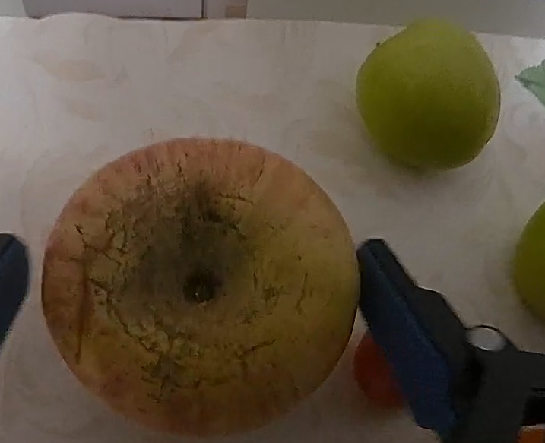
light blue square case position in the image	not found
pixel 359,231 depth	16.1 cm
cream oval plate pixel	not in the image
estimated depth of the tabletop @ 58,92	16.4 cm
